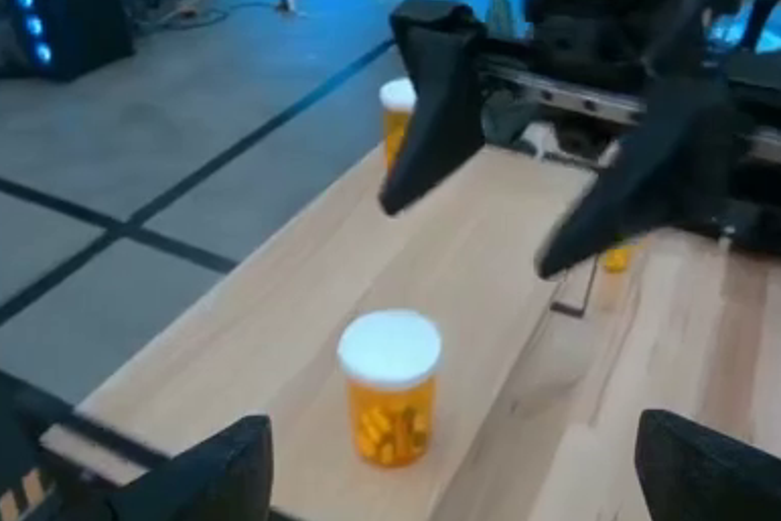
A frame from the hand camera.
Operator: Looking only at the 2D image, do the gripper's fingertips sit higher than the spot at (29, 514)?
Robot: yes
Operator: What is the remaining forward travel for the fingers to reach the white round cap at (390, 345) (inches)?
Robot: 6.9
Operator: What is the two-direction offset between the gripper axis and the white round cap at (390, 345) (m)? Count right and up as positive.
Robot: -0.012, -0.051
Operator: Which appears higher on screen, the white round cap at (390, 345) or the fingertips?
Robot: the white round cap at (390, 345)
